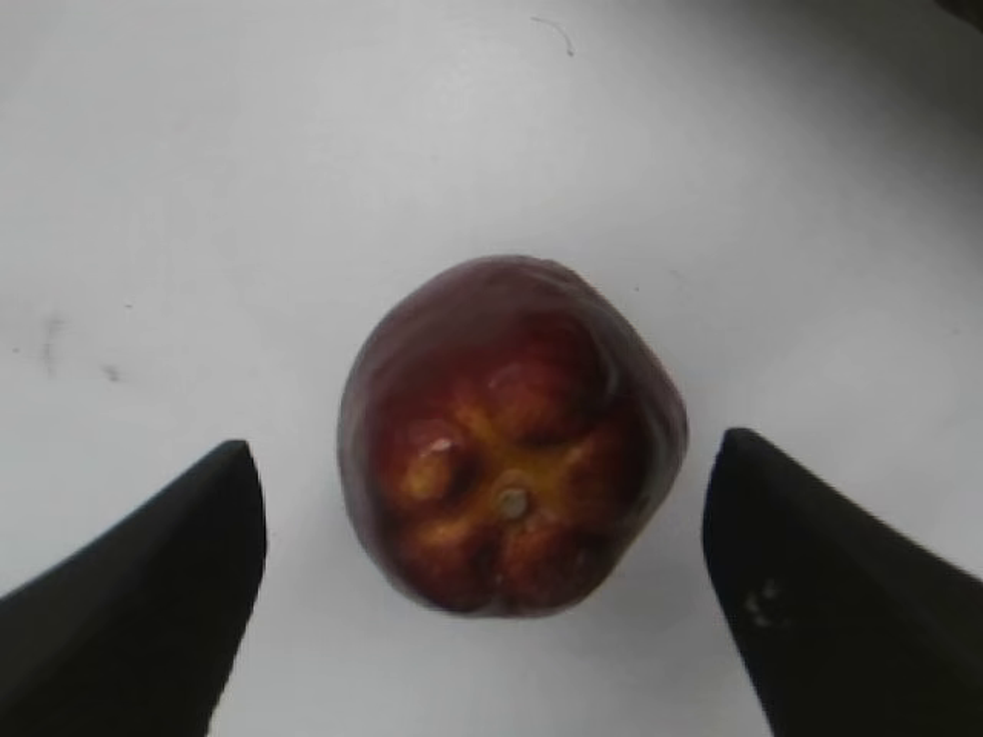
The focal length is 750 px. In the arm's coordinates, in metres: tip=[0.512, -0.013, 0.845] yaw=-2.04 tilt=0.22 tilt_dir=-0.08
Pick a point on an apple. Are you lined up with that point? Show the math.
Apple: pixel (510, 432)
Where the gripper would land: (487, 498)
Offset right in the image ≈ 0.004 m
Offset up in the image ≈ 0.013 m
Image right, in the arm's axes = (cos(yaw), sin(yaw)) = (cos(-2.04), sin(-2.04)) = (-0.452, -0.892)
Image up, in the arm's axes = (-sin(yaw), cos(yaw)) = (0.892, -0.452)
Move = offset right × image right + offset up × image up = 0.004 × (-0.452, -0.892) + 0.013 × (0.892, -0.452) = (0.010, -0.009) m
Goal = tip + move = (0.512, -0.013) + (0.010, -0.009) = (0.522, -0.022) m
Distance to move = √(0.010² + (-0.009)²) = 0.013 m
Lined up (within 0.02 m)? 0.013 < 0.02, so yes
